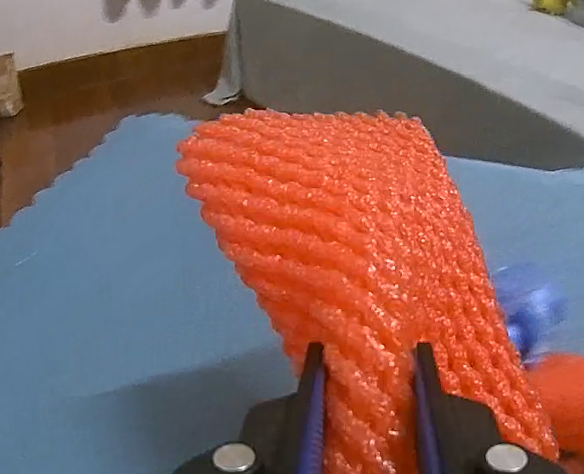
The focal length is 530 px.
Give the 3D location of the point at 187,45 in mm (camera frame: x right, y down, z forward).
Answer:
(-515, -899, 2342)

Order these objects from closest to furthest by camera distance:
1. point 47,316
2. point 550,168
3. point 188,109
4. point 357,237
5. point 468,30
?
point 357,237, point 47,316, point 550,168, point 468,30, point 188,109

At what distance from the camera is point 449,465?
72 millimetres

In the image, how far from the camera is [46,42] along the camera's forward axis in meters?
2.057

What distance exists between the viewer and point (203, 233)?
39.8cm

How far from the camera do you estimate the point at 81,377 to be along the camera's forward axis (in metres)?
0.279

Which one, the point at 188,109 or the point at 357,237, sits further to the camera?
the point at 188,109

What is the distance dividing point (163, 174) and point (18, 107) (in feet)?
6.435

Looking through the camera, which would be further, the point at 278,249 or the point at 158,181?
the point at 158,181

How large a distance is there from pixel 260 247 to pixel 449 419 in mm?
66

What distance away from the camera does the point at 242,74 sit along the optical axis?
2.014 meters

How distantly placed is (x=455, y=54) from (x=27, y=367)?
3.505ft

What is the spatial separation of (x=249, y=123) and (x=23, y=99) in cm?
238.4

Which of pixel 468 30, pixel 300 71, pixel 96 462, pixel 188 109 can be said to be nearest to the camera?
pixel 96 462

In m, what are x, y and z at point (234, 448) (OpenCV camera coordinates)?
(-0.010, 0.034, 0.079)

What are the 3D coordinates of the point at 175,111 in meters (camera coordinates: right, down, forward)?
(-0.472, -0.496, 2.016)

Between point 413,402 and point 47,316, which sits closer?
point 413,402

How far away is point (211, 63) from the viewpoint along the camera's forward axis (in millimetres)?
2447

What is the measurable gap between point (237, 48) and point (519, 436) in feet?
6.760

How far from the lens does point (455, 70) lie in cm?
101.0

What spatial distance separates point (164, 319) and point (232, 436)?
0.324ft

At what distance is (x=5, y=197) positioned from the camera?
1.478 m

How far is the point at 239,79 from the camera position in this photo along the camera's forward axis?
6.673ft
